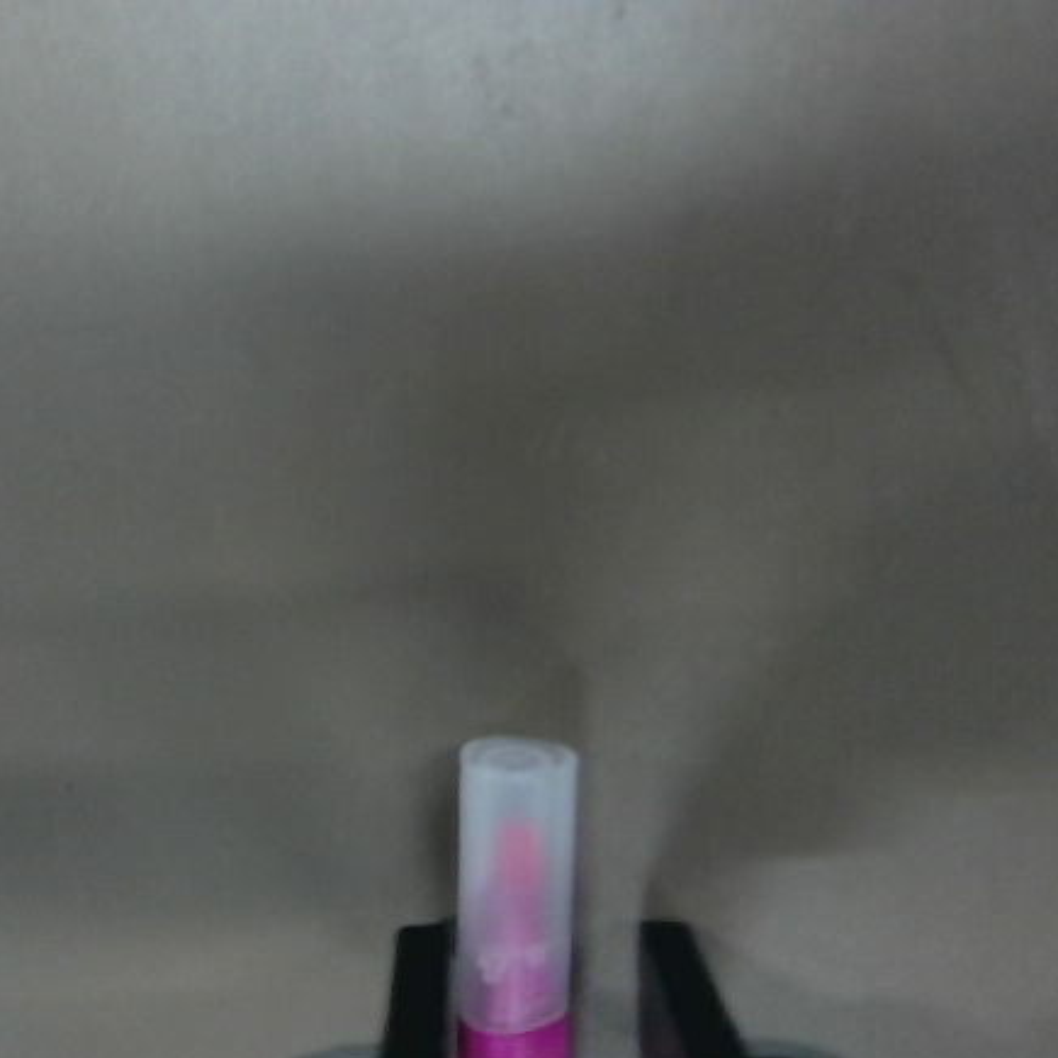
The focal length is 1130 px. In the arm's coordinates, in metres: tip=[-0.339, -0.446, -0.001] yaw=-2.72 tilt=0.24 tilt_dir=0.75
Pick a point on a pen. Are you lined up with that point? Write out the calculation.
Pen: pixel (514, 779)
Where the gripper would land: (541, 991)
Gap right in the picture ≈ -0.004 m
Gap up in the picture ≈ 0.033 m
Picture right, in the arm's axes = (cos(yaw), sin(yaw)) = (cos(-2.72), sin(-2.72)) = (-0.912, -0.409)
Picture up, in the arm's axes = (-sin(yaw), cos(yaw)) = (0.409, -0.912)
Move = gap right × picture right + gap up × picture up = -0.004 × (-0.912, -0.409) + 0.033 × (0.409, -0.912) = (0.017, -0.028) m
Goal = tip + move = (-0.339, -0.446) + (0.017, -0.028) = (-0.322, -0.474) m
Distance to move = √(0.017² + (-0.028)²) = 0.033 m
Lined up (within 0.02 m)? 0.033 ≥ 0.02, so no
